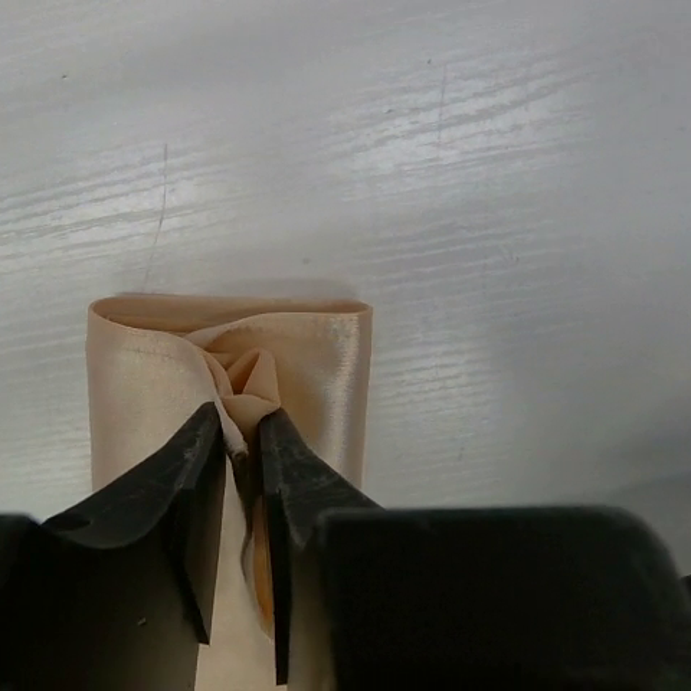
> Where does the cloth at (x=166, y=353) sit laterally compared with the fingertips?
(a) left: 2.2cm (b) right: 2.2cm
a
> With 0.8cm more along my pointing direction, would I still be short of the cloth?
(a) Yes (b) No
a
